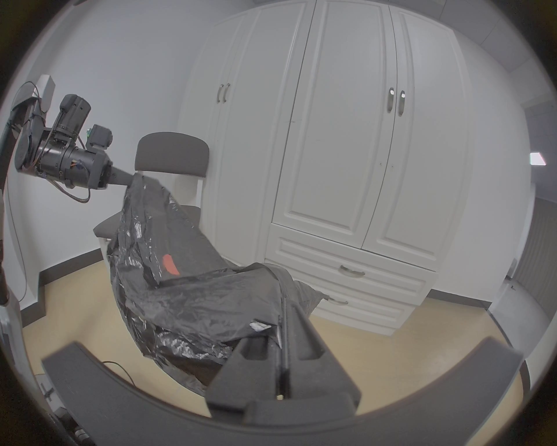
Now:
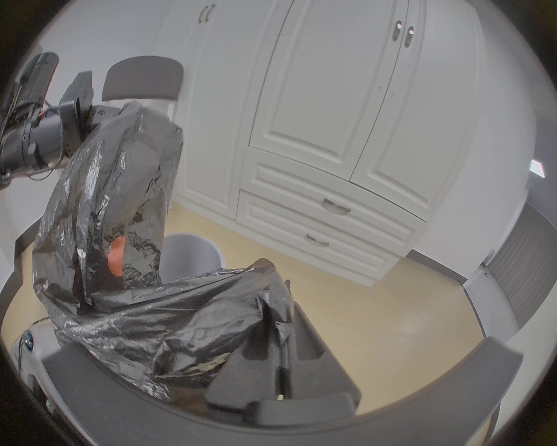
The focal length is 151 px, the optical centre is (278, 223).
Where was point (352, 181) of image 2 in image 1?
[363, 248]
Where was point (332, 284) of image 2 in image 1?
[353, 338]
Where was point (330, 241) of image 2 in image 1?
[348, 300]
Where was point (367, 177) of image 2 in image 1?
[377, 243]
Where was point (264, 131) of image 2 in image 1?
[284, 211]
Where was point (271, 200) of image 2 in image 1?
[294, 268]
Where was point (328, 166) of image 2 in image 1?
[342, 238]
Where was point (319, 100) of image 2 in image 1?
[329, 182]
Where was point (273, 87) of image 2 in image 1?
[289, 172]
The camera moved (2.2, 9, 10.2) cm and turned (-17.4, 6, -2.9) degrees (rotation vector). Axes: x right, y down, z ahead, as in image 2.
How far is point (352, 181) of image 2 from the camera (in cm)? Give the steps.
In image 1: (363, 248)
Lens distortion: too large to triangulate
Depth: about 49.4 cm
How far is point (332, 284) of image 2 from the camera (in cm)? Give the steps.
In image 1: (353, 338)
Lens distortion: too large to triangulate
Depth: about 68.1 cm
